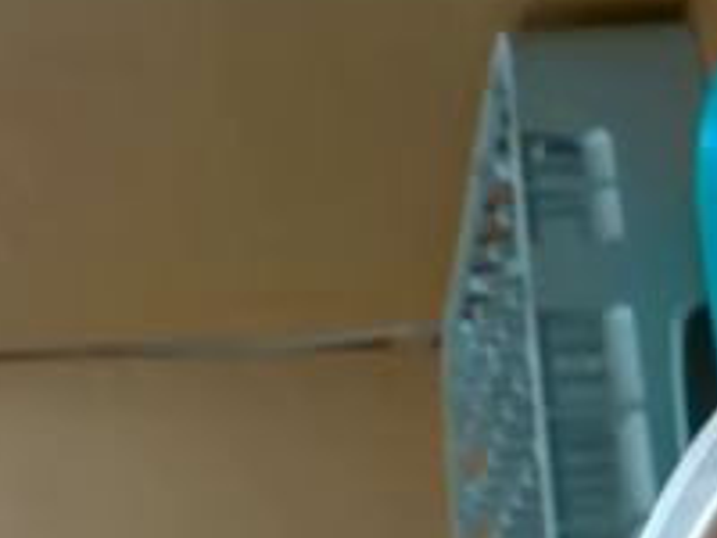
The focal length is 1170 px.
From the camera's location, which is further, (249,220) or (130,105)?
(249,220)

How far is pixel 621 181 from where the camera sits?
57.9cm

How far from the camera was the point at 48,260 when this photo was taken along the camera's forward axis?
3.160 feet

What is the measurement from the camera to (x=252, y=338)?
3.951 ft

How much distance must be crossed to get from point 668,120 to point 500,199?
0.690 feet

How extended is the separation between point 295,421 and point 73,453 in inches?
8.58

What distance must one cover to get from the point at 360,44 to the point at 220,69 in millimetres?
81

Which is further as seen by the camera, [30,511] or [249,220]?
[30,511]

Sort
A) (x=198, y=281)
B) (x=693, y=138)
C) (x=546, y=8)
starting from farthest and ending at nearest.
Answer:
(x=198, y=281), (x=546, y=8), (x=693, y=138)

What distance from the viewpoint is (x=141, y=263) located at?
0.979 meters

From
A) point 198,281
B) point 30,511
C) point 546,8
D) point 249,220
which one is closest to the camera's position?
point 546,8

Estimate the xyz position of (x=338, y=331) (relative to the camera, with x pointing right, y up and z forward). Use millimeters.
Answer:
(-16, -63, 1193)

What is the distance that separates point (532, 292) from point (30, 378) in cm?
82.1

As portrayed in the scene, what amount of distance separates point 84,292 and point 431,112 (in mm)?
422

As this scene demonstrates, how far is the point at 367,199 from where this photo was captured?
87.3 centimetres

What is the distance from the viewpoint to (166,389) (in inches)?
49.65

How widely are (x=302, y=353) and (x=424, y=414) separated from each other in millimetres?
146

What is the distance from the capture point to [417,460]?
4.041 ft

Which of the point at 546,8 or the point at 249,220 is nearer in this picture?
the point at 546,8

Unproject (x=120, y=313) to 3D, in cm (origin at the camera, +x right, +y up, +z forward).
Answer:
(-20.6, -4.1, 110.2)

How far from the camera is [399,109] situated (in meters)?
0.736

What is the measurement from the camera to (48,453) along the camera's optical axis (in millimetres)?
1230

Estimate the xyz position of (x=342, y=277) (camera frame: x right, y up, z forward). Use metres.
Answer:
(-0.010, -0.008, 1.041)
